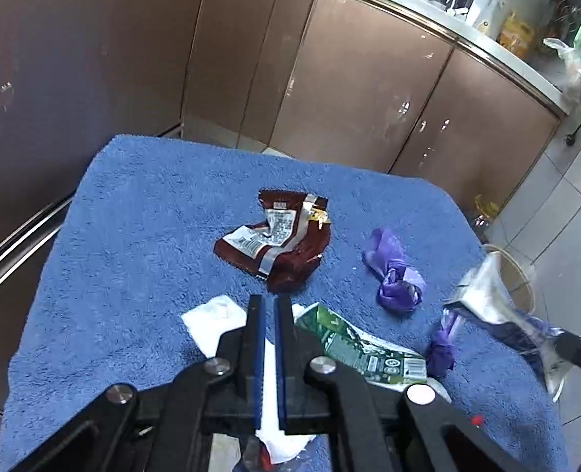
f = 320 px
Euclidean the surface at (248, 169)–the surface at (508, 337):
34.4 centimeters
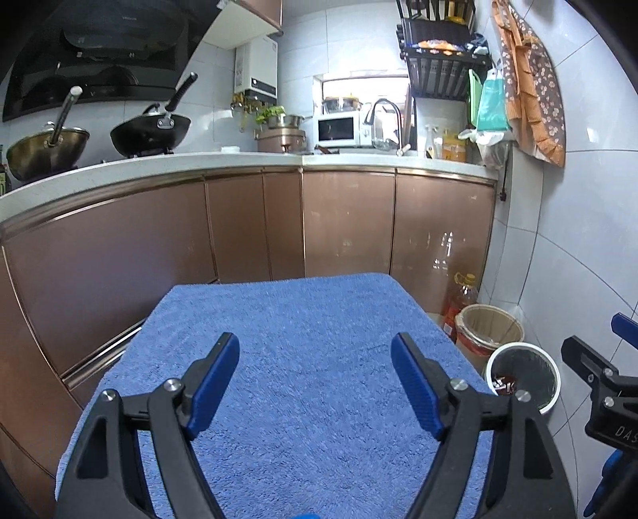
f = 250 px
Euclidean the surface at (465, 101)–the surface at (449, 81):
29.7 centimeters
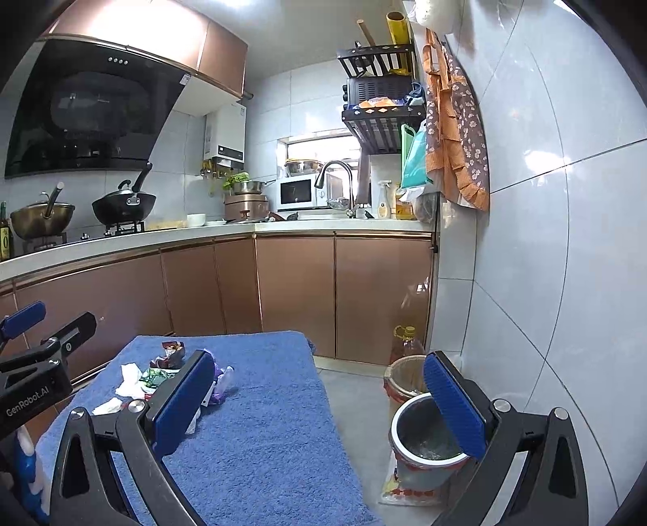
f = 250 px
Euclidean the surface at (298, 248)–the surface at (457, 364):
88.4 centimeters
